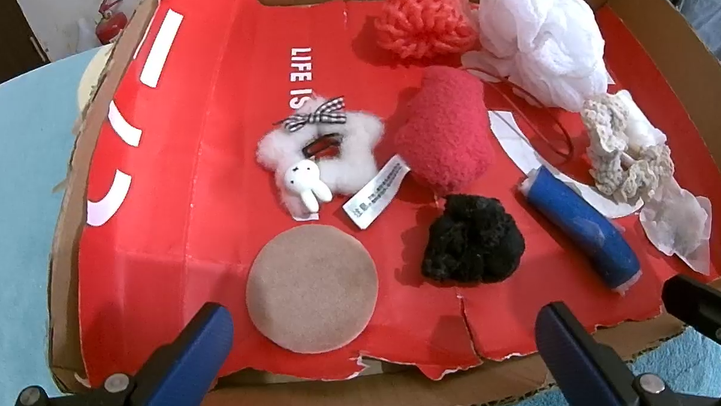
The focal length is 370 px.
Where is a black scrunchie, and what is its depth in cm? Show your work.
Pixel: (470, 240)
Edges: (428, 234), (524, 250)
Size in the image = sqrt((524 - 428)^2 + (250 - 234)^2) = 97 px
True size: about 4.0 cm
Distance = focal length * true size / size in the image = 370 * 4.0 / 97 = 15.3 cm
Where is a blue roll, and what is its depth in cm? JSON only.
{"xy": [581, 228], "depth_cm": 15.9}
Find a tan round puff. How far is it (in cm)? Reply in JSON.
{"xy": [312, 288], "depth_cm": 14.3}
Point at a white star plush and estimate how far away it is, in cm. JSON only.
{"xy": [317, 150], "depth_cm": 16.9}
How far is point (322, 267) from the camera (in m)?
0.148
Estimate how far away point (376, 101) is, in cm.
20.3
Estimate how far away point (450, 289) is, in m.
0.154
